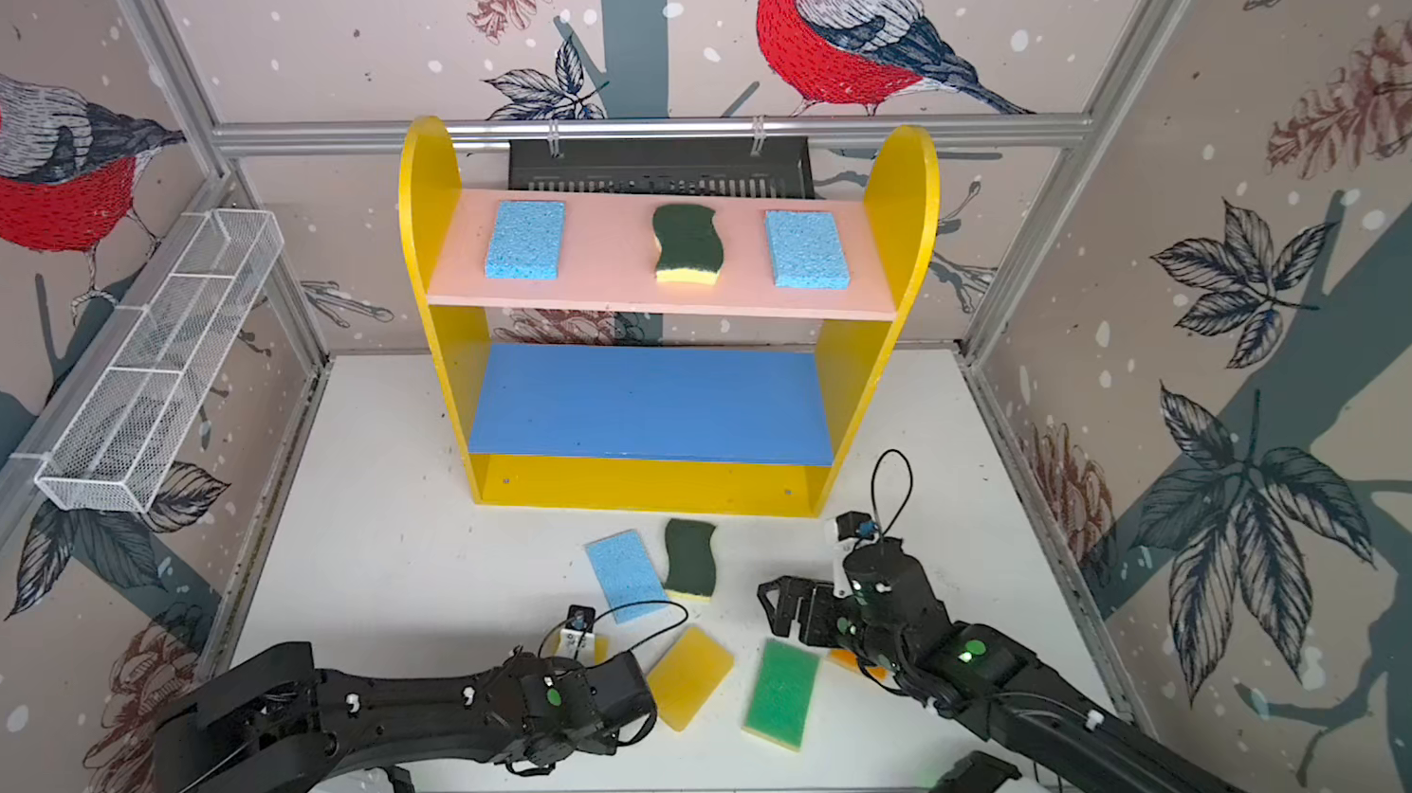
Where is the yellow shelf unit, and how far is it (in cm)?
(688, 425), 96.1 cm
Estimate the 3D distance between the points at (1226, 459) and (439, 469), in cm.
99.0
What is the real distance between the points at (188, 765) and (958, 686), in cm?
57.0
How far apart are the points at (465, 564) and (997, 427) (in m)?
0.91
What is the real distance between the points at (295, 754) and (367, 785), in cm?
21.9
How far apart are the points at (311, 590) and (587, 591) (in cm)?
37.8
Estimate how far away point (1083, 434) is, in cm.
97.6
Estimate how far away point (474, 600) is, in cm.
94.7
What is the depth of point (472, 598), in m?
0.95
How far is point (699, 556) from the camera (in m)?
0.95
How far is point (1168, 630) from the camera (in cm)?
83.5
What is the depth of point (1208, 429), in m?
0.77
